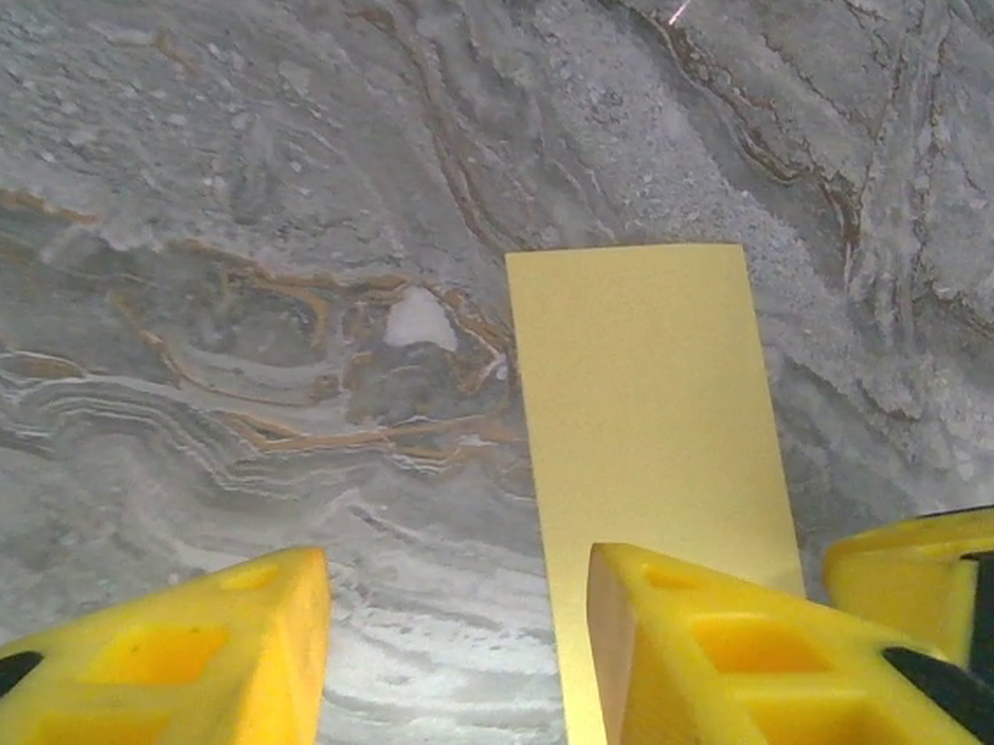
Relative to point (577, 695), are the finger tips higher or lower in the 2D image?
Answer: higher
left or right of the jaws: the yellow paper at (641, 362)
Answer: right
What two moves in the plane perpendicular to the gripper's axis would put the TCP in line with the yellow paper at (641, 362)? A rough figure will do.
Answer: right 62 millimetres, then down 38 millimetres
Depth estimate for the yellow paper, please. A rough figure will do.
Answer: about 227 millimetres
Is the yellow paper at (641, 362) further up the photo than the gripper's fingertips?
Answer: yes
